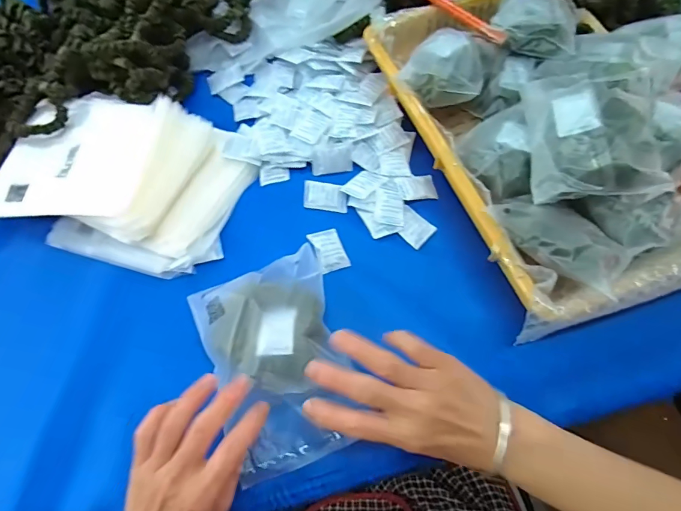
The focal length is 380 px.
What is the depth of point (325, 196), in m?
0.420
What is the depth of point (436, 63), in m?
0.402
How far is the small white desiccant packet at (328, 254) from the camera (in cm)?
39.5
